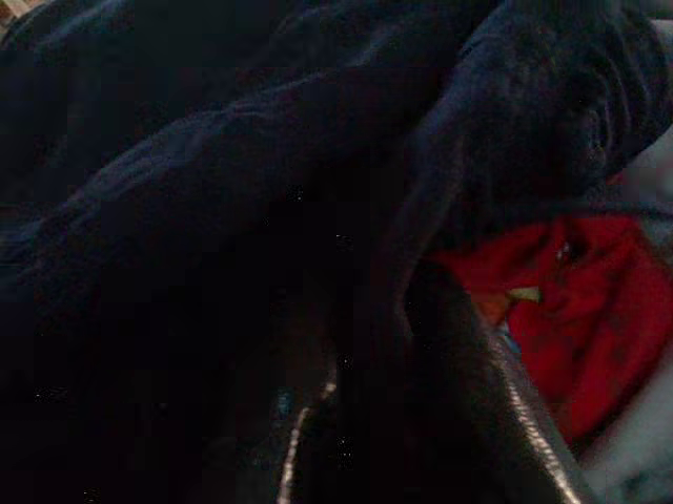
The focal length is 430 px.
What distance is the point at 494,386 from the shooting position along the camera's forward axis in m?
0.055

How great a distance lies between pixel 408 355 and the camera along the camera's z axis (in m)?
0.059

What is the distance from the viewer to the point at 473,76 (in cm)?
7.2

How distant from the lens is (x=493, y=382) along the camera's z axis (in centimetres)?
5.6

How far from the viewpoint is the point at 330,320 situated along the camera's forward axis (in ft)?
0.203

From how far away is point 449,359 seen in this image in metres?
0.057

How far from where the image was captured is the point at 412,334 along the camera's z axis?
0.061m
